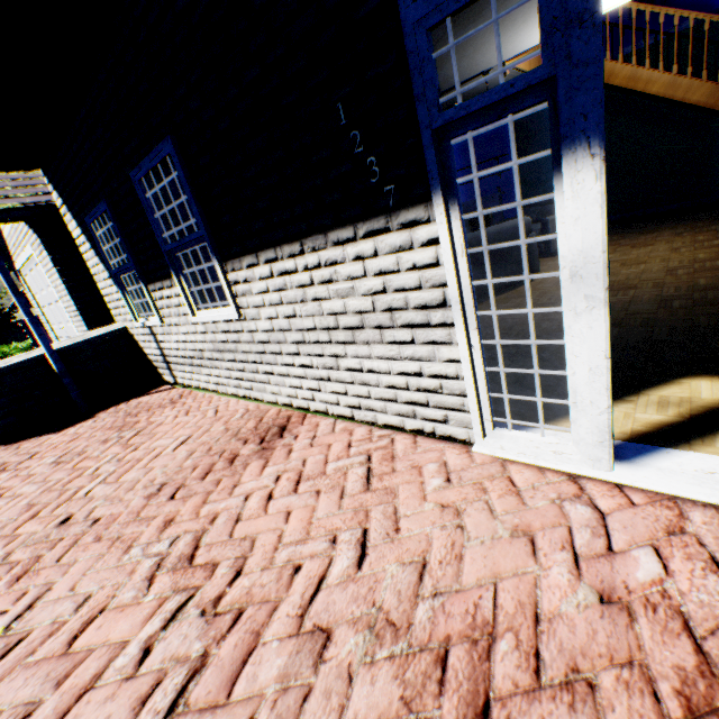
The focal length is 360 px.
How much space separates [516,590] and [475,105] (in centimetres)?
207

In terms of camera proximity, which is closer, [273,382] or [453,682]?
[453,682]

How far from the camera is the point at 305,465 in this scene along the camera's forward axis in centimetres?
274

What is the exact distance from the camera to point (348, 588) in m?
1.70

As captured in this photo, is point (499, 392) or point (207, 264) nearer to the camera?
point (499, 392)

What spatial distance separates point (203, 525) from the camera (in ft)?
7.75

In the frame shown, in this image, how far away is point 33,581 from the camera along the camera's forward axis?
2.23m

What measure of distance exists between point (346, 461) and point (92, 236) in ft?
17.1

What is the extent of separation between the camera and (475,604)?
1494 millimetres

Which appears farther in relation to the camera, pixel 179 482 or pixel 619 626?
pixel 179 482

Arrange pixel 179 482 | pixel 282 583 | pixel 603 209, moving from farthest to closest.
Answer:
pixel 179 482
pixel 282 583
pixel 603 209

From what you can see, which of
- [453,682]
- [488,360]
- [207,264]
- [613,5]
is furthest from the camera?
[613,5]

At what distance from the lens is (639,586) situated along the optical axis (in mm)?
1415

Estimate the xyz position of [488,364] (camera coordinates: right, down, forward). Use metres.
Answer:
(1.21, 0.05, 3.37)

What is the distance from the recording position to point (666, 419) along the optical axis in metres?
2.09

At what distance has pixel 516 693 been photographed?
1.20 m

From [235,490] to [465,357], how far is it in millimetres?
1898

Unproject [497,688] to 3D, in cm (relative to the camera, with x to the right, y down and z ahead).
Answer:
(47, 112, 122)

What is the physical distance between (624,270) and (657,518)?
455 centimetres

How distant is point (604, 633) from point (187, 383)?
531 centimetres

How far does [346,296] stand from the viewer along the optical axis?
8.25 ft

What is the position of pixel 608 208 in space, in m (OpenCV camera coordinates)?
(6.44, -3.91, 9.30)

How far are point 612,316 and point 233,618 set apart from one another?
4091mm
